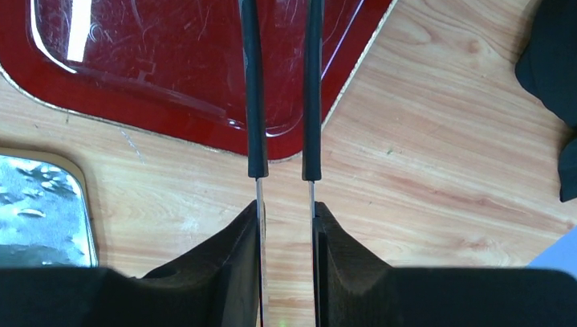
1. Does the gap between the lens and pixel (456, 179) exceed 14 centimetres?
Yes.
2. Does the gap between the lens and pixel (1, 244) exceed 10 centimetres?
Yes.
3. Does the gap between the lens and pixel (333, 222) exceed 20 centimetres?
No.
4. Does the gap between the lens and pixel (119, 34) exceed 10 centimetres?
Yes.
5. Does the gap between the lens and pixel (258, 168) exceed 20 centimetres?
No.
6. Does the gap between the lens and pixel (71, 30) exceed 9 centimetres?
Yes.
